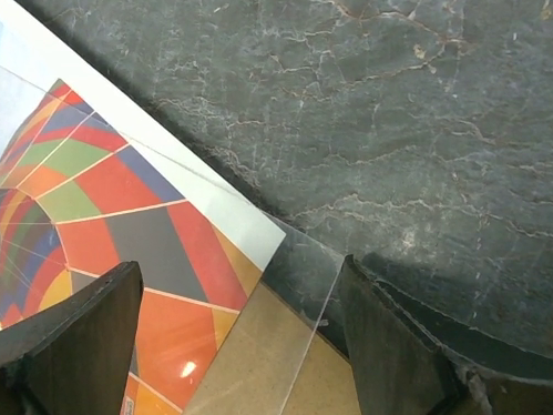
**closer one? pixel (234, 140) / pixel (493, 265)**
pixel (493, 265)

**how far away is pixel (3, 254) from the camera in this shot
Give it in inches.**
11.0 inches

**Estimate the camera's range to pixel (300, 175). Give it in inches.**
6.5 inches

